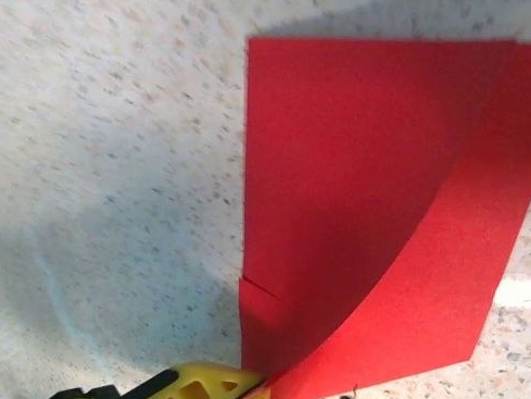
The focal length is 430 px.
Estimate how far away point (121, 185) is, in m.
0.226
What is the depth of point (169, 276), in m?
0.233
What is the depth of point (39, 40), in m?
0.218
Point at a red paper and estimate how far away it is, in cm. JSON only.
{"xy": [397, 154], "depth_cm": 13.1}
